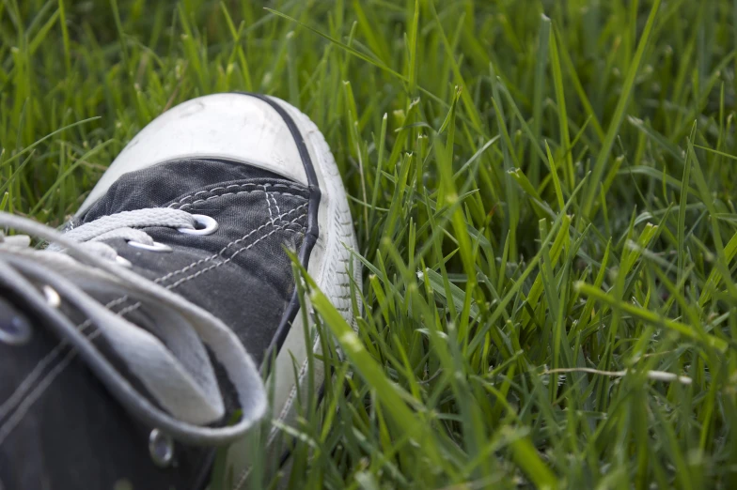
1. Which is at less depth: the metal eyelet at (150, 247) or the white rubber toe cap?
the metal eyelet
